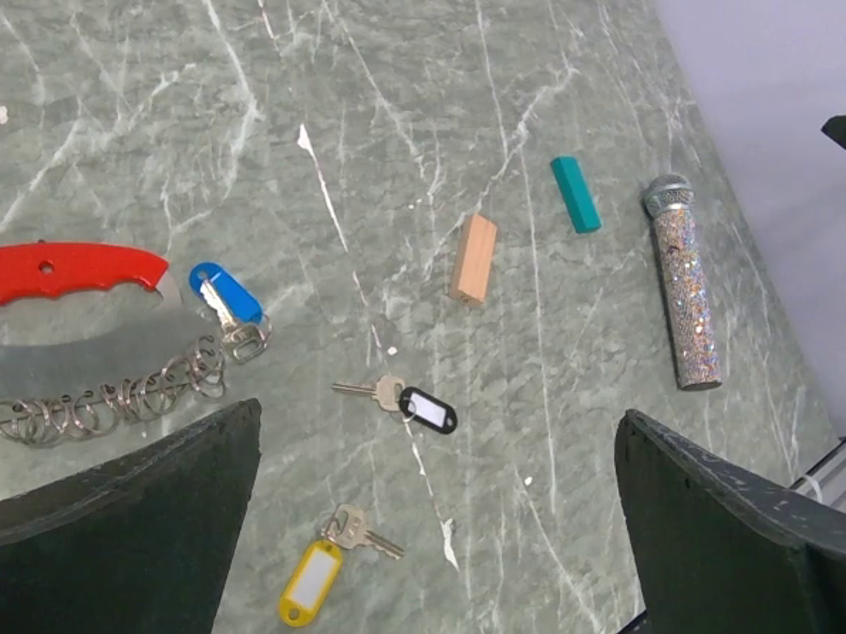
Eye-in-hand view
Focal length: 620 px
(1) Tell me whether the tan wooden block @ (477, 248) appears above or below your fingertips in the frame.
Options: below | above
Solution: above
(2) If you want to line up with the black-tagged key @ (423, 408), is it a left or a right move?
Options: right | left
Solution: left
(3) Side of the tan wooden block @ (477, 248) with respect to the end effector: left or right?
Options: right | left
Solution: right
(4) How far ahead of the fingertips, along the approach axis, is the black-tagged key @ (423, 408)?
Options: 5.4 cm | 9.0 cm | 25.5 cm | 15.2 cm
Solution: 15.2 cm
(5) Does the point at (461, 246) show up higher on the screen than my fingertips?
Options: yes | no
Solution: yes
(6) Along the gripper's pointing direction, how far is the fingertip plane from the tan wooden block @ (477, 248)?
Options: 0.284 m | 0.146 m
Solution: 0.284 m
